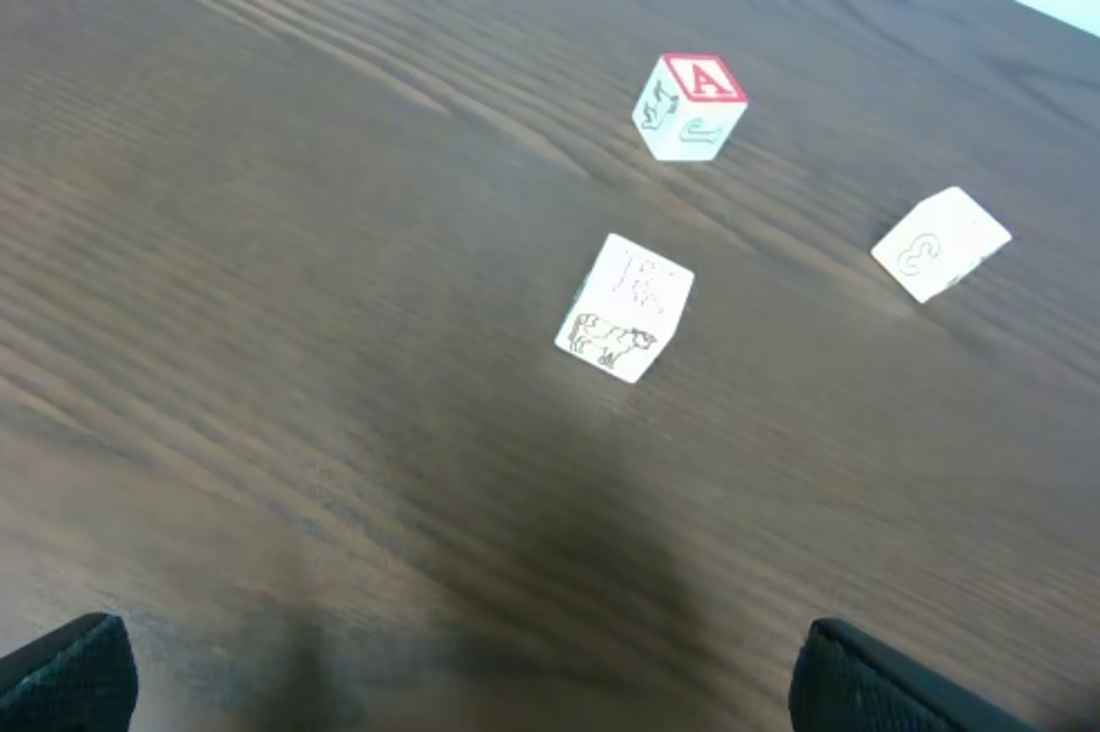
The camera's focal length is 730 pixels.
Operator: Relative to the block @ (691, 103), tell me if the cube @ (949, 234) is right or left in the image.
Robot: Right.
Operator: Relative to the photo, should the cube @ (949, 234) be pushed down or up so it arrives at the block @ (691, 103)?
Robot: Up.
Operator: Is the block @ (691, 103) more than 7 cm in width?
Robot: No.
